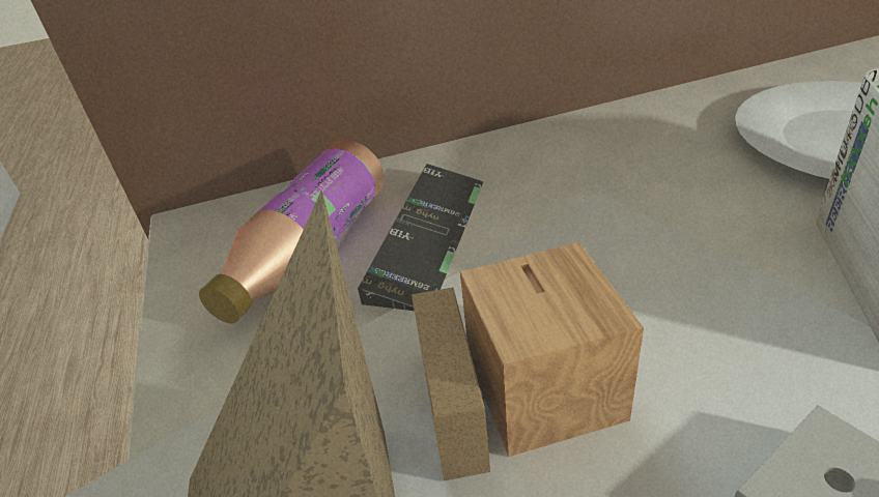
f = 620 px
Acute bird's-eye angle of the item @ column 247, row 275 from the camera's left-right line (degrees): 66
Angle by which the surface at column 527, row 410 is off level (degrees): 90
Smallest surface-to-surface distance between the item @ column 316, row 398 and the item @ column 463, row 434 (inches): 1
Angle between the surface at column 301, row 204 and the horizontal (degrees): 27
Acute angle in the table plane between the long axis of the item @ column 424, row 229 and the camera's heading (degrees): 20
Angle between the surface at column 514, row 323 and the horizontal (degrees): 0
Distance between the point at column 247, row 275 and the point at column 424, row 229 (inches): 5
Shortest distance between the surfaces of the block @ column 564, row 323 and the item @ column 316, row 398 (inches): 2
